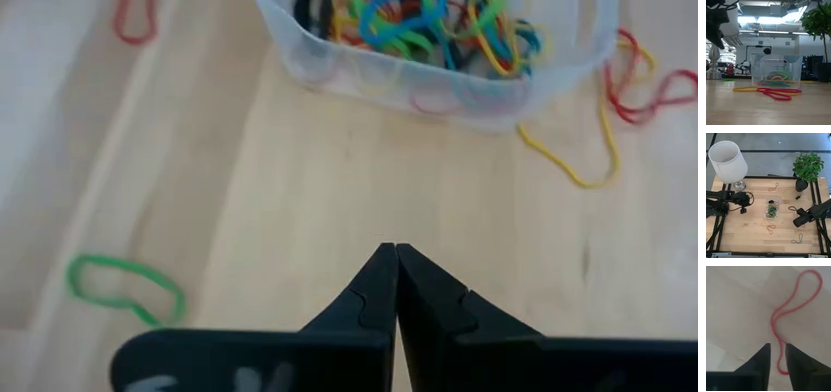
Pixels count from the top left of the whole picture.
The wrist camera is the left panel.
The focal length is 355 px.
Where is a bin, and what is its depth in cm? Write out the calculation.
Position in the image: (326, 54)
Edge pixels: (286, 65), (595, 65)
Apparent span = 595 - 286 = 309 px
Actual span ≈ 18.4 cm
Distance = focal length × actual span / apparent span = 355 × 18.4 / 309 = 21.1 cm
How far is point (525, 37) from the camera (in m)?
0.267
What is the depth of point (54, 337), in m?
0.204
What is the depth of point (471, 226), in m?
0.229
